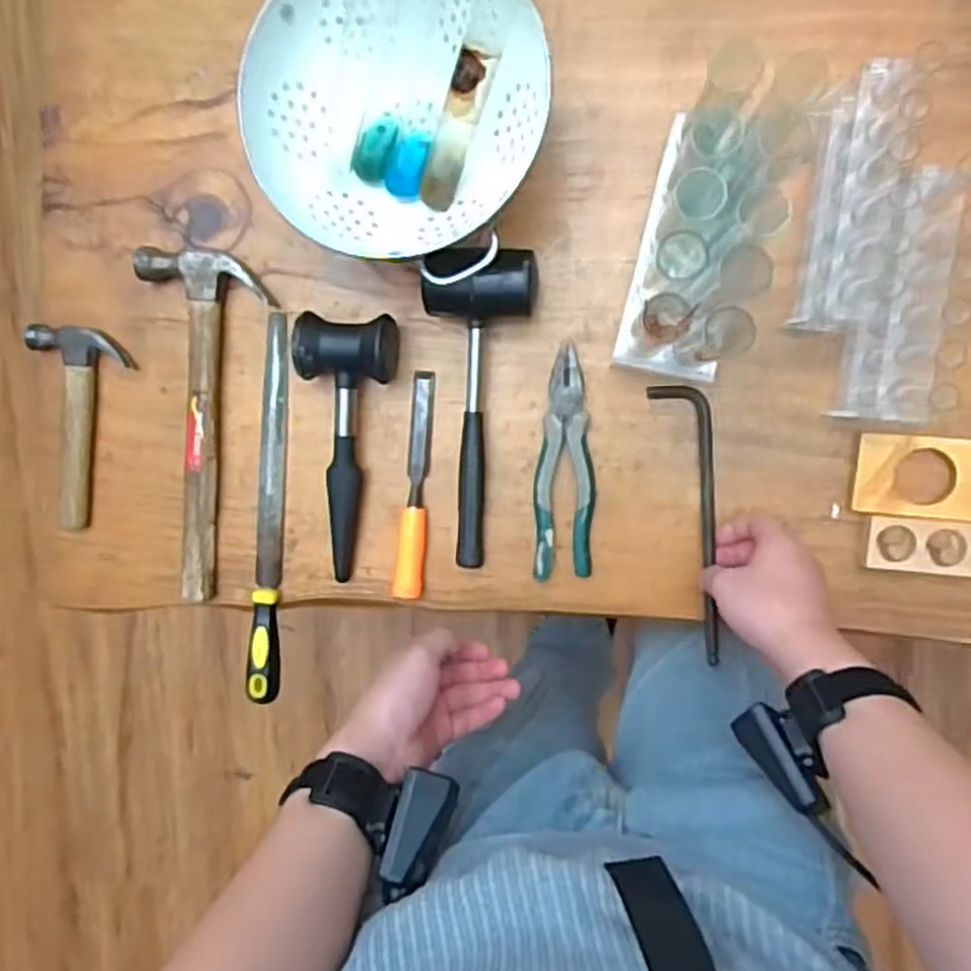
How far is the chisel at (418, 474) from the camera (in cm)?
70.7
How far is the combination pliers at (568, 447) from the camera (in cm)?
67.7
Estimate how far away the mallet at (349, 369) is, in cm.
69.9
